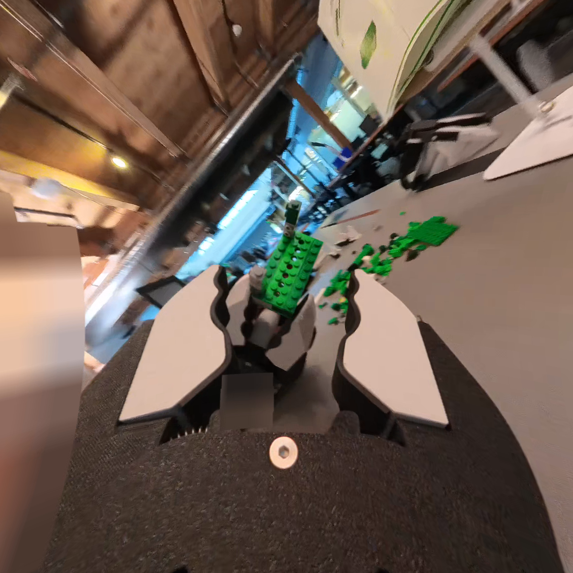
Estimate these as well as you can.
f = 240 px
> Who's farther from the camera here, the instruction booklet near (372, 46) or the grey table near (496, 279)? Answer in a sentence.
Given the instruction booklet near (372, 46) and the grey table near (496, 279), the farther one from the lens is the instruction booklet.
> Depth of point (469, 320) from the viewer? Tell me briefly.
The distance between the lens and point (469, 320) is 195 millimetres.
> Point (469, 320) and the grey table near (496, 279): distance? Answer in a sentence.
As the crow flies, point (469, 320) to the grey table near (496, 279) is 45 millimetres.
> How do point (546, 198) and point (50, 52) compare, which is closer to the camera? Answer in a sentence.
Comparing how far point (546, 198) and point (50, 52) are from the camera, the nearer is point (546, 198).
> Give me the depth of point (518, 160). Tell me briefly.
Point (518, 160) appears at a camera distance of 292 millimetres.
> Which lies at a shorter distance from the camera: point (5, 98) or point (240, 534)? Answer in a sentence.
The nearer to the camera, of point (5, 98) and point (240, 534), is point (240, 534).
